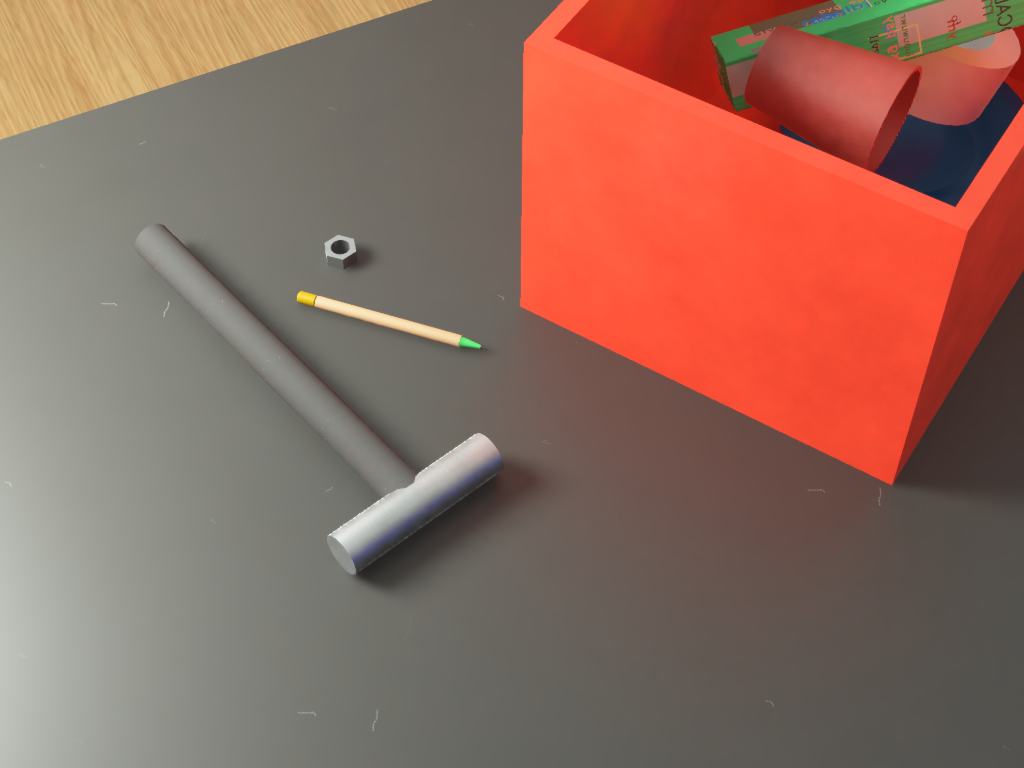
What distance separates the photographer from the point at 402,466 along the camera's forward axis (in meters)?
1.040

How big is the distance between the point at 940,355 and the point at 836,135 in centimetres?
14.8

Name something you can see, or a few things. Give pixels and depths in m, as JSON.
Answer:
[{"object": "cup", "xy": [833, 94], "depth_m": 1.044}, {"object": "pen", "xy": [386, 320], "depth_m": 1.130}]

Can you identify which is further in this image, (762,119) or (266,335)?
(762,119)

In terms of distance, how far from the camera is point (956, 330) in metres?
1.013

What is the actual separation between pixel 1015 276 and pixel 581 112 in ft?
1.099

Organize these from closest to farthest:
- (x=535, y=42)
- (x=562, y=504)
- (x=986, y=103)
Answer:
1. (x=535, y=42)
2. (x=562, y=504)
3. (x=986, y=103)

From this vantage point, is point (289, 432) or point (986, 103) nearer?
point (289, 432)

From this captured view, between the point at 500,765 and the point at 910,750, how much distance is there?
8.62 inches

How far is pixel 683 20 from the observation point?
1145 mm

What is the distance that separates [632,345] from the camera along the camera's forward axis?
1110 millimetres

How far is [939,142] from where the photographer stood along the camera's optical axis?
1232mm

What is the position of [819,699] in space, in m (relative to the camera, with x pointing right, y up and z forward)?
(0.167, -0.172, 0.974)

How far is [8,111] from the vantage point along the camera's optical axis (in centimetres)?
261.0

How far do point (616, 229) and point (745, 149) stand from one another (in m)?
0.125

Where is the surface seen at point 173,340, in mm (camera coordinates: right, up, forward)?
(-213, 27, 1129)

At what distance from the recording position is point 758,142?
92.8 centimetres

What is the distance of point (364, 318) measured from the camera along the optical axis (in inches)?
44.64
